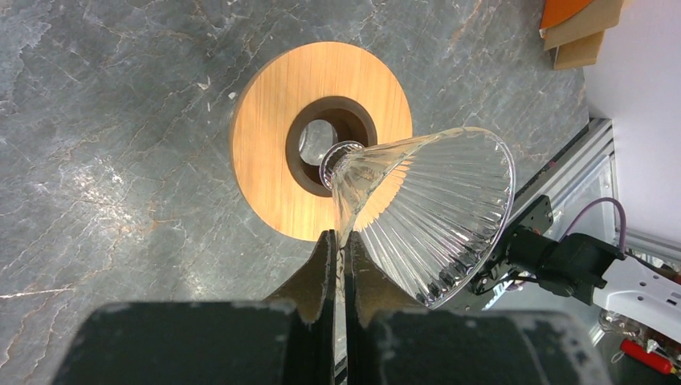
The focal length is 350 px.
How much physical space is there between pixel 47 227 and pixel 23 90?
0.103 m

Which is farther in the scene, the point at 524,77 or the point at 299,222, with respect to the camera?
the point at 524,77

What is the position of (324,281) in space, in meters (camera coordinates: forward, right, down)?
(0.088, -0.005, 0.023)

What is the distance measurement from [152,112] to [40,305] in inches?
7.13

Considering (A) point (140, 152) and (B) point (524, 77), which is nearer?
(A) point (140, 152)

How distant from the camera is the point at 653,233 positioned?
0.720 meters

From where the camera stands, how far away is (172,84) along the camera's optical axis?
28.4 cm

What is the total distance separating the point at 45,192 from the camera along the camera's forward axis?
0.262 metres

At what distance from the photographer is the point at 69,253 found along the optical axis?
0.280 metres

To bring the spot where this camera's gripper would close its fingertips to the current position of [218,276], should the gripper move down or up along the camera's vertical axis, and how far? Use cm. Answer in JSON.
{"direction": "down", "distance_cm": 6.5}

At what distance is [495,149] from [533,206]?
48.9 cm

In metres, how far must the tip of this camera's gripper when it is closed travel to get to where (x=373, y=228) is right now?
0.054

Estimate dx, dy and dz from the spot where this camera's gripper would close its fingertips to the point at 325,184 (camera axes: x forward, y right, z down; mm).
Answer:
(60, -10, -24)

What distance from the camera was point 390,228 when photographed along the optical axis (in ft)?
0.651

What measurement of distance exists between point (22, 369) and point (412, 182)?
35.3cm

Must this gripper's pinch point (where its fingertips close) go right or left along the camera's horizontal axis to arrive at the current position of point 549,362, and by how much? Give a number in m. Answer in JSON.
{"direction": "right", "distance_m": 0.020}

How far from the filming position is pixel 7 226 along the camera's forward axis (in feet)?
0.842

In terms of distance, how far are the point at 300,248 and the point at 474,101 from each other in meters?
0.294

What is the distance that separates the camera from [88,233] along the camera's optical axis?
11.13 inches

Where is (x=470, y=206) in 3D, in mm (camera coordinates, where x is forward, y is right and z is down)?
(176, 63, 7)

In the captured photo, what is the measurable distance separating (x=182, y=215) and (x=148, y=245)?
0.125 feet

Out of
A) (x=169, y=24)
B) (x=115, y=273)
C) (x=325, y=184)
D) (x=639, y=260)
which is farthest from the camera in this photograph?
(x=639, y=260)

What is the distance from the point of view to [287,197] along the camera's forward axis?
0.202 m

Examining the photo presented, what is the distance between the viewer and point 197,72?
0.955 feet

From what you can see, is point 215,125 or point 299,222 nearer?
point 299,222

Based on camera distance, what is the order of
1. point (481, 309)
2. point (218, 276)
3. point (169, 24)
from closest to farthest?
point (169, 24), point (218, 276), point (481, 309)

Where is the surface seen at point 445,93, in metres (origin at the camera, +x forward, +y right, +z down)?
(0.429, 0.123, -0.124)
